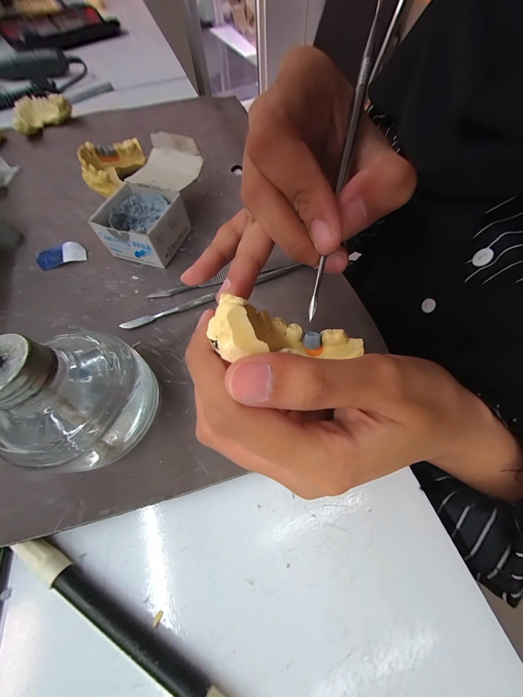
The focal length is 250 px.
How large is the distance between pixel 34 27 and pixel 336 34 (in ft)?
2.559

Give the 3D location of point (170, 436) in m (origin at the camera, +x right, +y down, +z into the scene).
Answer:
(-0.057, 0.055, 0.154)

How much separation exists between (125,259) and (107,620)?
23.5 centimetres

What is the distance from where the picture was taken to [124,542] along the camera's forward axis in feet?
0.436

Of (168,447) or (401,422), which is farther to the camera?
(168,447)

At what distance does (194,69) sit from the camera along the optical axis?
3.893ft

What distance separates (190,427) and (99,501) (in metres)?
0.059

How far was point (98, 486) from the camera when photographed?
0.140 metres

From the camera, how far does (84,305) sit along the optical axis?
200 mm

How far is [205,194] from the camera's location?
258 millimetres

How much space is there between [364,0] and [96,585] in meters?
1.243

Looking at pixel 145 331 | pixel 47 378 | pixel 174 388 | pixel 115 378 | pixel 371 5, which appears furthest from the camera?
pixel 371 5

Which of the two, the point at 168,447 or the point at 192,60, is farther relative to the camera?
the point at 192,60

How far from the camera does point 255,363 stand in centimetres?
7.9

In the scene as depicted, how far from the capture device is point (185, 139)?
8.48 inches

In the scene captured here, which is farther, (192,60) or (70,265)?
(192,60)

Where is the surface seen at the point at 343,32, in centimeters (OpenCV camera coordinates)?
(24.1, -92.6, 72.4)

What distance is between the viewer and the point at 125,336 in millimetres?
186

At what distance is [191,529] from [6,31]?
86.2 centimetres

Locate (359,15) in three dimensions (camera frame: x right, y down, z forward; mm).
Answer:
(271, -922, 686)

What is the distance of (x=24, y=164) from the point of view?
28.9cm

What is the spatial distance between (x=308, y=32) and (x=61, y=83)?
240.8cm

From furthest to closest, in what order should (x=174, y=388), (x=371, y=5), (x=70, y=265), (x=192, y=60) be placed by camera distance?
(x=192, y=60), (x=371, y=5), (x=70, y=265), (x=174, y=388)
